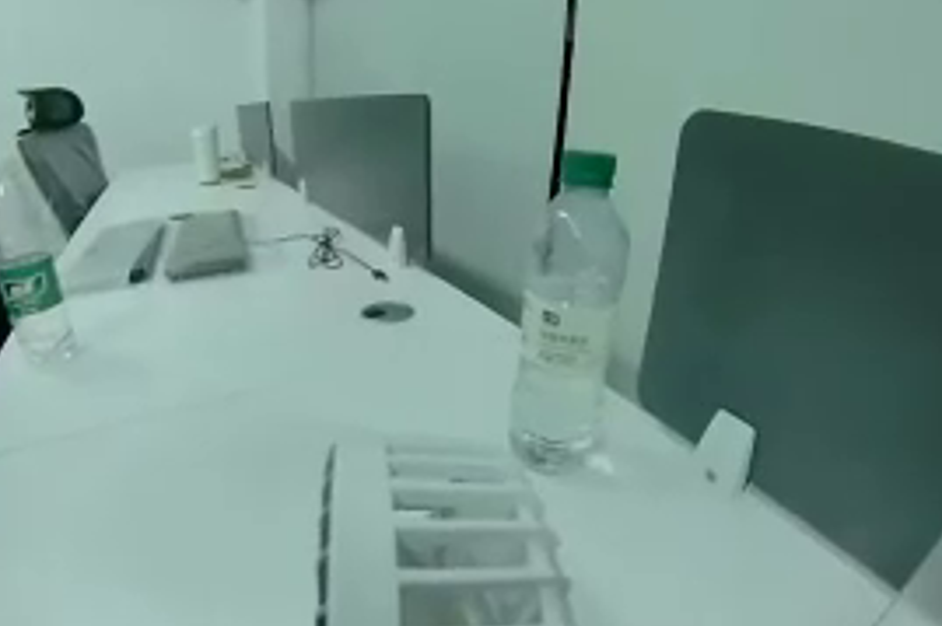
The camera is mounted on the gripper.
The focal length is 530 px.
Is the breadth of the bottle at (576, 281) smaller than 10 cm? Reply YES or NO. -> YES.
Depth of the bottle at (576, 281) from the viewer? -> 31.1 cm.
